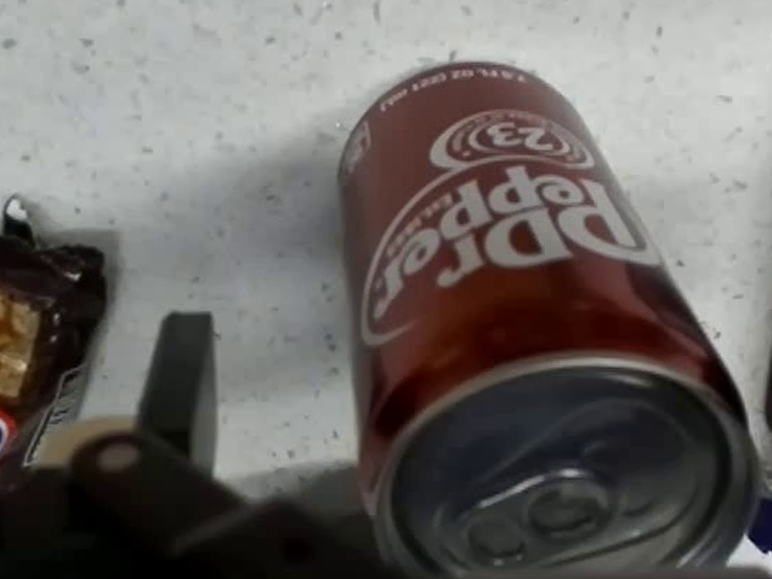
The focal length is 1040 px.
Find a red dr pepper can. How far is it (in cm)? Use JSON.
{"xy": [557, 453], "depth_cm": 14.9}
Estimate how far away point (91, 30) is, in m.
0.22
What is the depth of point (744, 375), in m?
0.26
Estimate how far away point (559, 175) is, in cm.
18.3
